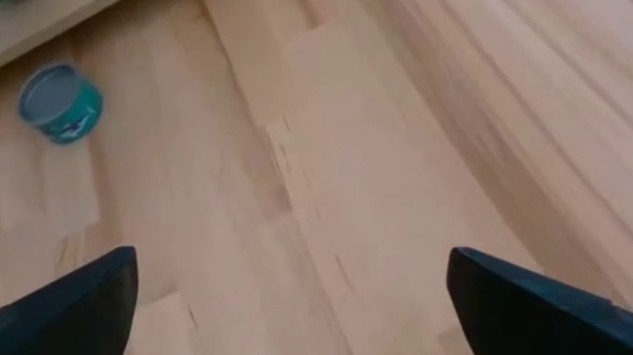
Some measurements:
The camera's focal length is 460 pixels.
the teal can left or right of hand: left
